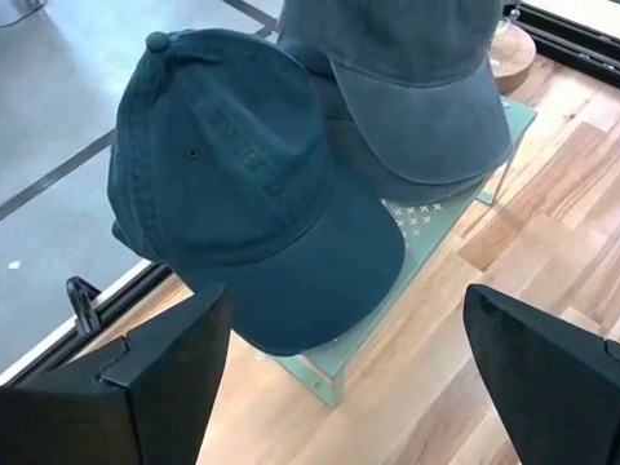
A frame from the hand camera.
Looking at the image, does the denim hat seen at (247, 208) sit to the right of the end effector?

no

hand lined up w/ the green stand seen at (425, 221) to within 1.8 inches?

no

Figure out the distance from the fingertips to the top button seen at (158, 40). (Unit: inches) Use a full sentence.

From the end effector fingertips to the top button seen at (158, 40) it is 9.1 inches.

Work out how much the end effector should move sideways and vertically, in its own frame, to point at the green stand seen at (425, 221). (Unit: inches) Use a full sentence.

In gripper coordinates, pointing the fingers straight at the green stand seen at (425, 221) calls for a shift of 3.4 inches right and 2.1 inches down.

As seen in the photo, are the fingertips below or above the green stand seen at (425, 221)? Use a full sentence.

The fingertips appear below the green stand seen at (425, 221) in the photo.

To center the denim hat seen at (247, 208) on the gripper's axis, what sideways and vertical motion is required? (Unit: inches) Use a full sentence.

Aligning the claw with the denim hat seen at (247, 208) in the tool frame takes 2.0 inches left and 0.8 inches down.

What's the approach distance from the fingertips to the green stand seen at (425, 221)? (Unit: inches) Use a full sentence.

In the pointing direction, the distance still to close between the jaws and the green stand seen at (425, 221) is 9.4 inches.

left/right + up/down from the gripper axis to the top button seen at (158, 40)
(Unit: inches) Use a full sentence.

The sideways and vertical offset from the gripper's axis to the top button seen at (158, 40) is 4.1 inches left and 3.2 inches up.

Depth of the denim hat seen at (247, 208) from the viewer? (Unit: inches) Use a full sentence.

Seen from the camera, the denim hat seen at (247, 208) lies at a depth of 10.6 inches.

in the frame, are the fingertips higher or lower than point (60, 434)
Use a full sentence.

The fingertips are higher in the frame.

